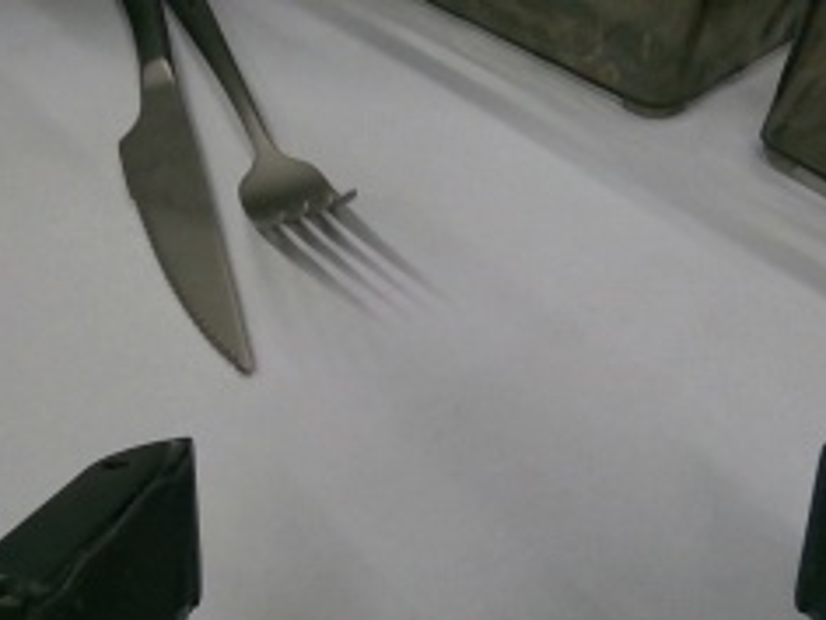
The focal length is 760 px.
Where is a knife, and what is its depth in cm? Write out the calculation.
Pixel: (169, 183)
Edge pixels: (135, 201), (209, 181)
Size in the image = √((209 − 135)² + (201 − 181)²) = 77 px
True size ≈ 2.0 cm
Distance from the camera = focal length × true size ÷ size in the image = 760 × 2.0 ÷ 77 = 19.7 cm
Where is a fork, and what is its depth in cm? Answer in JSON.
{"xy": [285, 194], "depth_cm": 19.6}
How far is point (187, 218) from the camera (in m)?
0.193
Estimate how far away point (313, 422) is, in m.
0.156
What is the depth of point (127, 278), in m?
0.184
